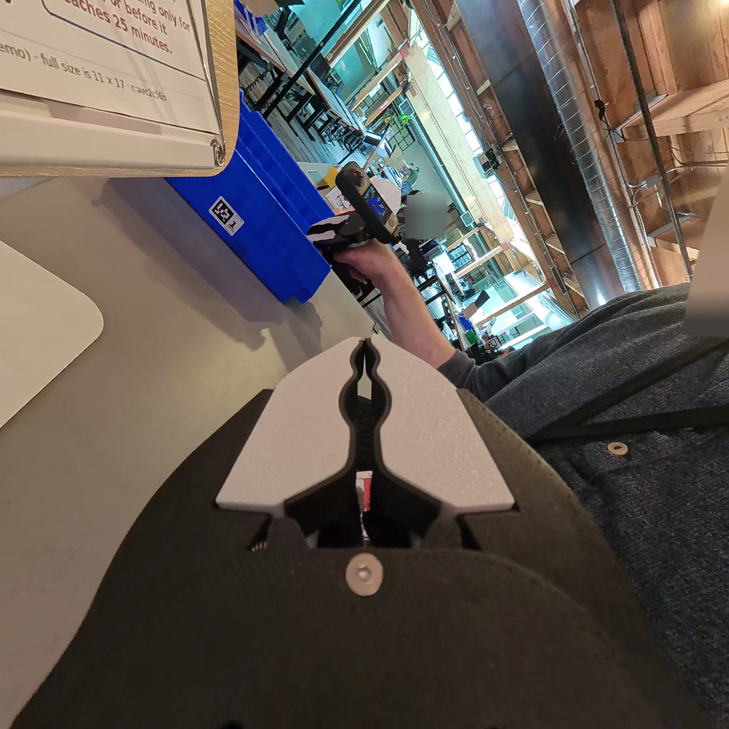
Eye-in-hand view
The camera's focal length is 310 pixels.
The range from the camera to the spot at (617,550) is 22.8 centimeters.
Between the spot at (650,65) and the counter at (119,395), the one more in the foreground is the counter at (119,395).
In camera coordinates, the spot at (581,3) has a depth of 268.2 centimeters.
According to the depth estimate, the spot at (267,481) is 6.8 centimeters from the camera.
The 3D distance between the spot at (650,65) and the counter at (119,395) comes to 468.1 centimeters.
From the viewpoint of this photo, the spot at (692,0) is 221.0 centimeters away.
